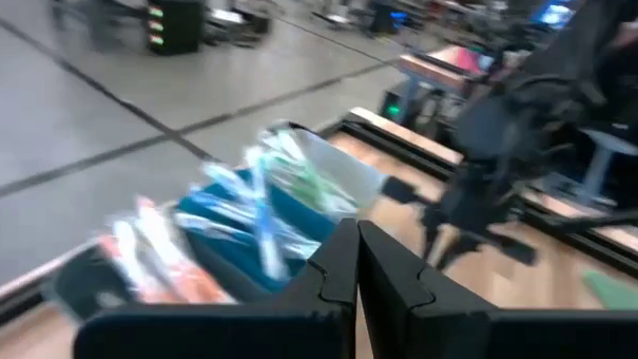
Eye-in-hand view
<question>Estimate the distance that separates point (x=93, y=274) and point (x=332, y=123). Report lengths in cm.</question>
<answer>59.3 centimeters</answer>
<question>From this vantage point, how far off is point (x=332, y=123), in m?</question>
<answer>0.819 meters</answer>
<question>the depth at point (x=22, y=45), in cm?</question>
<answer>270.8 centimeters</answer>
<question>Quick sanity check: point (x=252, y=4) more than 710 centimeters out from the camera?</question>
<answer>no</answer>
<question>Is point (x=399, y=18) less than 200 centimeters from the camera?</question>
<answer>no</answer>
